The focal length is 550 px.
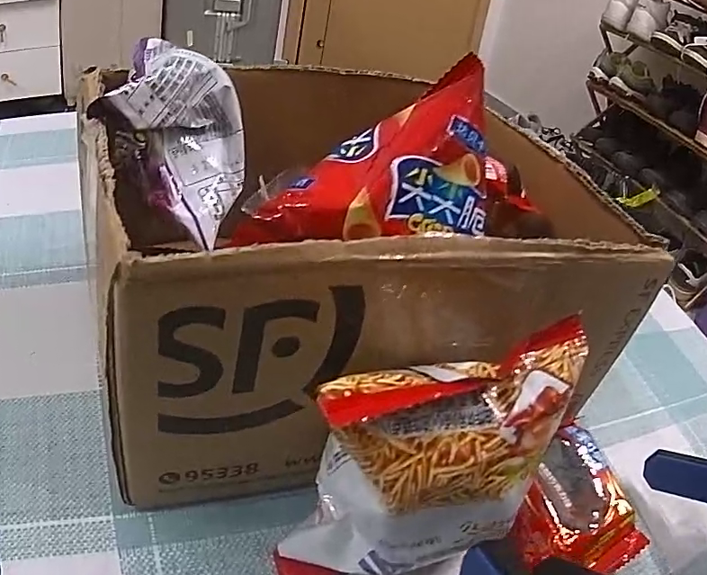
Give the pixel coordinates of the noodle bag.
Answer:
[443, 464]

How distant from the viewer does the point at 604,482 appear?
25.2cm

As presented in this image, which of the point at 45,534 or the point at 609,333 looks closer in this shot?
the point at 45,534

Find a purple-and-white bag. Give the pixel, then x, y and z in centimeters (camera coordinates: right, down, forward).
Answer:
[183,149], at (-7.7, -6.7, 24.9)

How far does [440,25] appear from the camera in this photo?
3078 millimetres

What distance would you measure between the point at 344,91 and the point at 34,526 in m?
0.310

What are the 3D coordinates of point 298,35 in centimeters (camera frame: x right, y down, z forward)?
(-23.8, -140.2, 284.7)

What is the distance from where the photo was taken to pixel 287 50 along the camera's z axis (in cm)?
288.0

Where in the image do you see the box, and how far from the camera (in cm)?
[389, 320], 19.1 cm

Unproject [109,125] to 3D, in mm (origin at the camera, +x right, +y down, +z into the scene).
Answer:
(-102, -74, 219)

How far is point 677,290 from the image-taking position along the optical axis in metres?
1.978

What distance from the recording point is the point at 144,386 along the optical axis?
6.69 inches

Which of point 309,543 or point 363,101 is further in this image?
point 363,101

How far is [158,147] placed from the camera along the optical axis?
0.238 metres

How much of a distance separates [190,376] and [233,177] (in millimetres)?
125

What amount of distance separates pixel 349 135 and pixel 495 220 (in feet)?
0.417

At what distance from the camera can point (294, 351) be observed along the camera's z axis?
0.184 metres

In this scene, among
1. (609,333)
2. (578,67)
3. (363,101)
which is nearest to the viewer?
(609,333)

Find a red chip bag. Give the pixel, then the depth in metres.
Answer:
(416, 176), 0.213 metres

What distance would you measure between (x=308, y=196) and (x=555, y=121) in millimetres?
2995

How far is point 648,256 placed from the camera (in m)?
0.240
